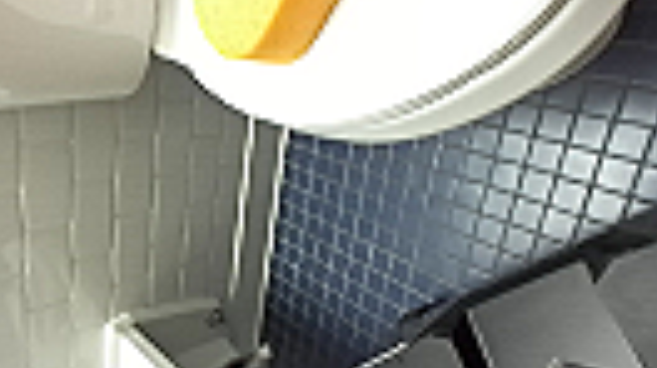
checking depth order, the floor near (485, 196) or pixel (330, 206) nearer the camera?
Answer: The floor near (485, 196)
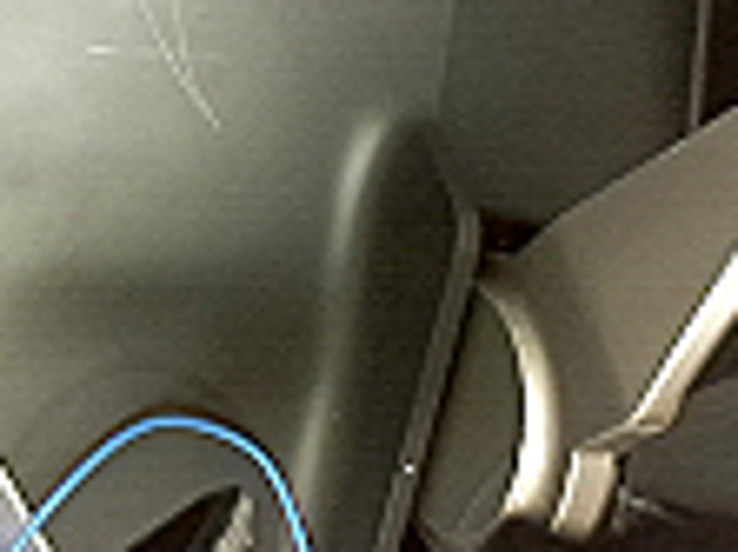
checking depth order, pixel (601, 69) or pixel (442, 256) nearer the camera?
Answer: Pixel (442, 256)
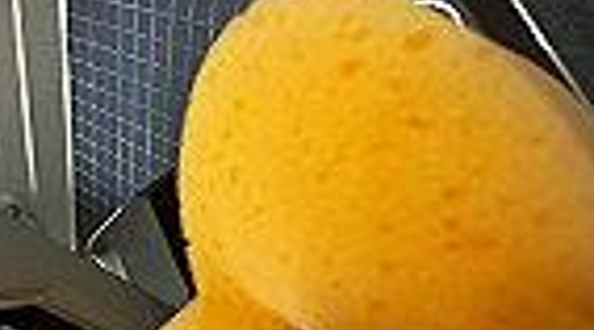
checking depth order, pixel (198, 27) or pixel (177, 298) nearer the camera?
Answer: Pixel (177, 298)
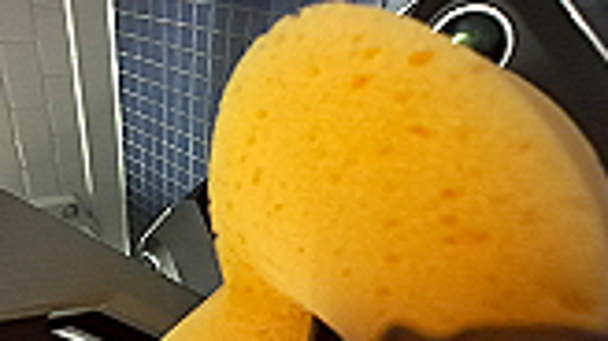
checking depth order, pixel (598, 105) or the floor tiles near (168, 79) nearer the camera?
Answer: Pixel (598, 105)
